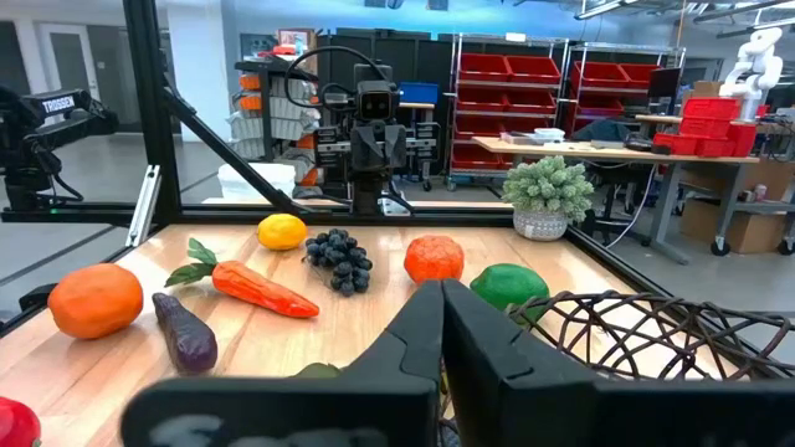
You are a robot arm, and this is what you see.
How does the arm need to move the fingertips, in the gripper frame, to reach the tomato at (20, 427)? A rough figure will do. Relative to the jaws and in their own frame, the tomato at (20, 427) is 10 inches left, 6 inches down and 3 inches forward.
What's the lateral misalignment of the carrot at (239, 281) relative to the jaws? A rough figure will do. The lateral move that lines the hand up with the carrot at (239, 281) is 8 inches left.
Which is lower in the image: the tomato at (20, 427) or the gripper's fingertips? The tomato at (20, 427) is lower in the image.
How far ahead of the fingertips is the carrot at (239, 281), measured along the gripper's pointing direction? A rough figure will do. Looking down the gripper's axis, the fingertips are behind the carrot at (239, 281) by 12 inches.
